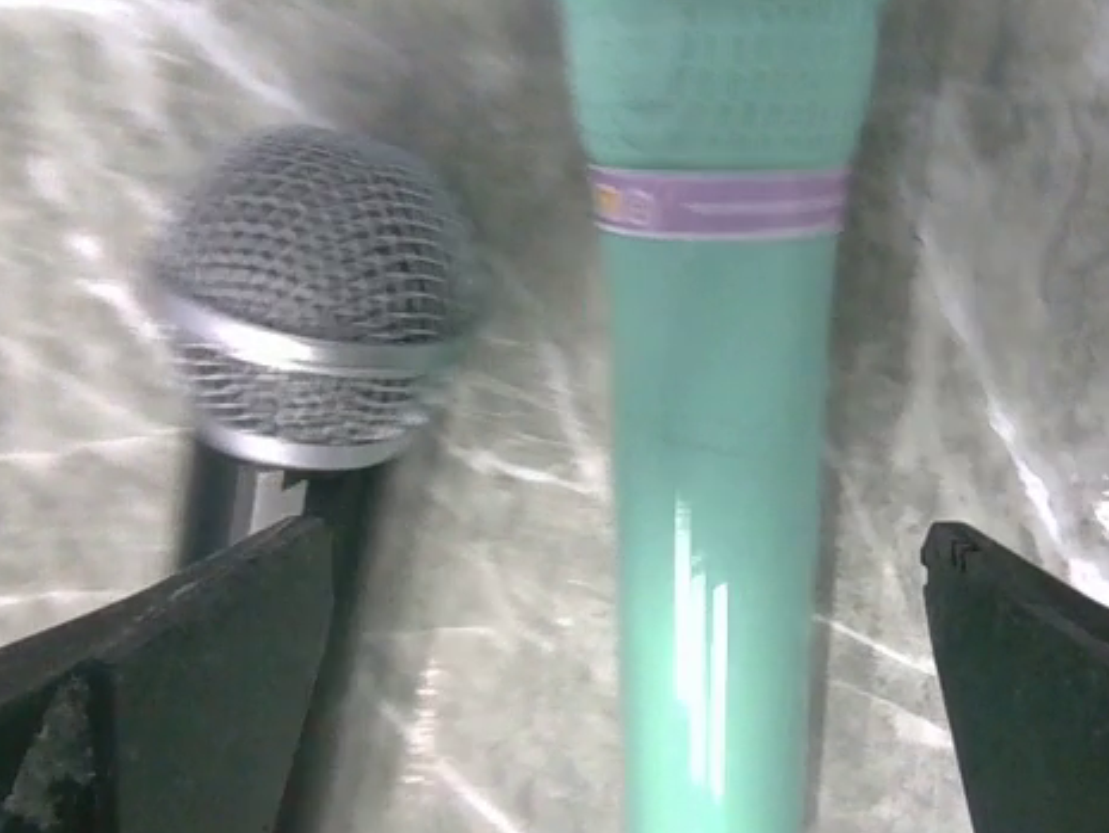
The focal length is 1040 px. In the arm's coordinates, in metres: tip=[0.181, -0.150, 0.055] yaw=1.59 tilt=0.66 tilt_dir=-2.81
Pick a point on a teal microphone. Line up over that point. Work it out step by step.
Teal microphone: pixel (719, 437)
Where the gripper would land: (648, 505)
Error right in the picture ≈ 0.011 m
Error up in the picture ≈ 0.013 m
Picture right, in the arm's axes = (cos(yaw), sin(yaw)) = (cos(1.59), sin(1.59)) = (-0.019, 1.000)
Picture up, in the arm's axes = (-sin(yaw), cos(yaw)) = (-1.000, -0.019)
Move = error right * picture right + error up * picture up = 0.011 * (-0.019, 1.000) + 0.013 * (-1.000, -0.019) = (-0.013, 0.011) m
Goal = tip + move = (0.181, -0.150) + (-0.013, 0.011) = (0.168, -0.139) m
Distance to move = sqrt((-0.013)^2 + 0.011^2) = 0.017 m
Already lined up (within 0.02 m)? 0.017 < 0.02, so yes
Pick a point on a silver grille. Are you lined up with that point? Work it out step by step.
Silver grille: pixel (313, 294)
Where the gripper would land: (648, 505)
Error right in the picture ≈ -0.042 m
Error up in the picture ≈ 0.035 m
Picture right, in the arm's axes = (cos(yaw), sin(yaw)) = (cos(1.59), sin(1.59)) = (-0.019, 1.000)
Picture up, in the arm's axes = (-sin(yaw), cos(yaw)) = (-1.000, -0.019)
Move = error right * picture right + error up * picture up = -0.042 * (-0.019, 1.000) + 0.035 * (-1.000, -0.019) = (-0.034, -0.043) m
Goal = tip + move = (0.181, -0.150) + (-0.034, -0.043) = (0.147, -0.193) m
Distance to move = sqrt((-0.034)^2 + (-0.043)^2) = 0.055 m
Lined up (within 0.02 m)? 0.055 >= 0.02, so no
